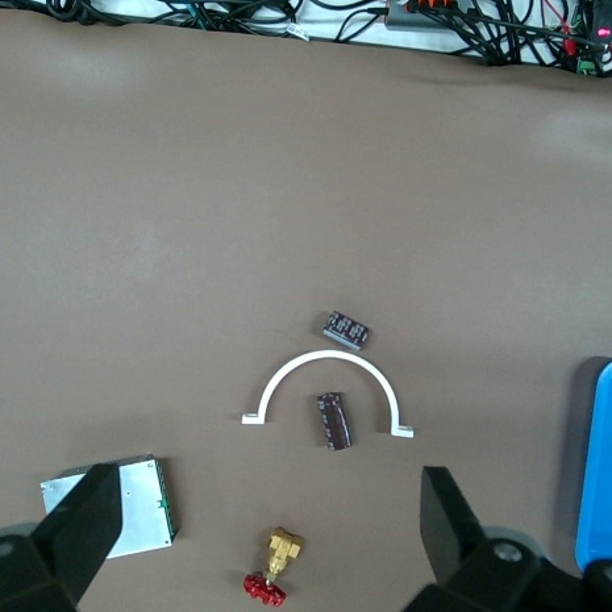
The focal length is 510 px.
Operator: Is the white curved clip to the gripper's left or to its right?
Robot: left
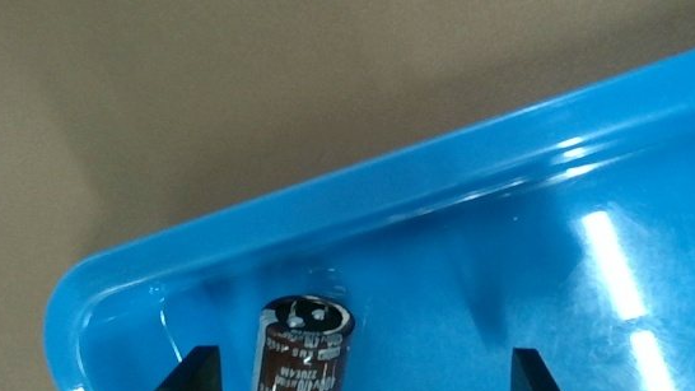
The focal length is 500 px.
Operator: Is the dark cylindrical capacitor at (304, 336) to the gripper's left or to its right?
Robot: left
